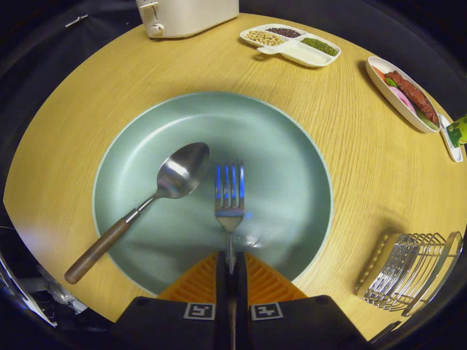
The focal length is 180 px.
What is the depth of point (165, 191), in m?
0.15
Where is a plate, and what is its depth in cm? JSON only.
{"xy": [248, 130], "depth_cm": 16.6}
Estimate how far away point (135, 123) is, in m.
0.14
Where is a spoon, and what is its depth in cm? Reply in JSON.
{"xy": [182, 171], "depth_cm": 15.5}
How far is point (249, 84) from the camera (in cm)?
19.2
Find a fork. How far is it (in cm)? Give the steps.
Position in the image: (230, 185)
Endpoints: (216, 217), (243, 217)
Span in the image = 243 - 216 = 27 px
Physical span ≈ 2.3 cm
Distance = focal length * physical span / span in the image = 180 * 2.3 / 27 = 15.3 cm
